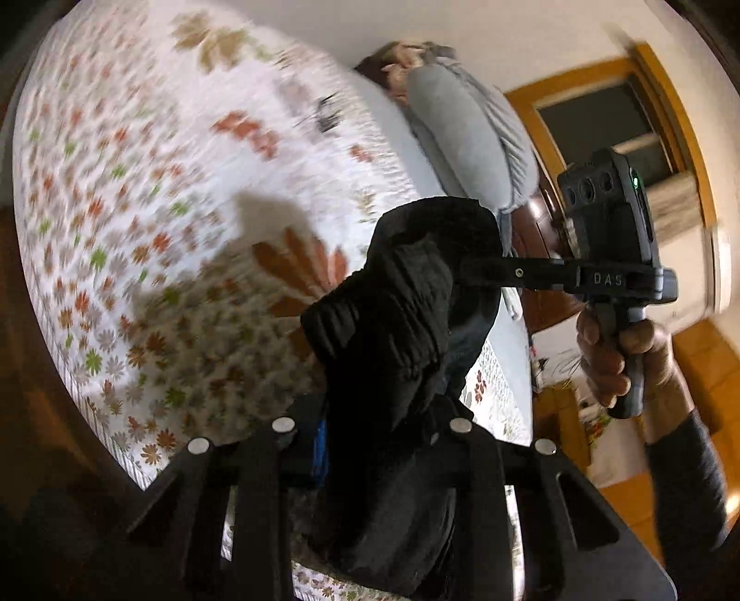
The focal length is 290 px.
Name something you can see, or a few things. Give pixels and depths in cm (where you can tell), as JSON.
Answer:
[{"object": "grey pillow", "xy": [462, 138], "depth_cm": 92.4}, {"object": "floral bedspread", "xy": [138, 184]}, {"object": "black pants", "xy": [397, 323], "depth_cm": 10.0}]

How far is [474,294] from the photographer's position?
0.512 ft

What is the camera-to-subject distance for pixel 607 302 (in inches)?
5.59

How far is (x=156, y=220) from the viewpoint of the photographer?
0.15 meters

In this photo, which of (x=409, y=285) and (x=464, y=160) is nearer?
(x=409, y=285)

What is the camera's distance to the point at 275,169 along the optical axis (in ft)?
0.89

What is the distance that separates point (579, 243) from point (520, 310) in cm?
138.7

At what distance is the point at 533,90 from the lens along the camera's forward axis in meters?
1.38

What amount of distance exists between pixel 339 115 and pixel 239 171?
14.98 inches

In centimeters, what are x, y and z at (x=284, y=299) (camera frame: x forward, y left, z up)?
(23.5, 7.4, 0.4)

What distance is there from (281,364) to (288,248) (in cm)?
11.1

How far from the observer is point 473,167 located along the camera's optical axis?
0.96m

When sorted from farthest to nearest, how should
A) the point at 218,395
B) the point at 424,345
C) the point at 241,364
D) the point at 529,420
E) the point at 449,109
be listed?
the point at 529,420
the point at 449,109
the point at 241,364
the point at 218,395
the point at 424,345

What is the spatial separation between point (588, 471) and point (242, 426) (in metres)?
2.42

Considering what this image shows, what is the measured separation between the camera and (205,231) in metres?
0.18

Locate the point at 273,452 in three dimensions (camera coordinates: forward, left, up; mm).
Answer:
(66, 27, -40)

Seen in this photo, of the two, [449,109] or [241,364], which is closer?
[241,364]

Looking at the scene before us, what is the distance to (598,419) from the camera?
2.03 meters
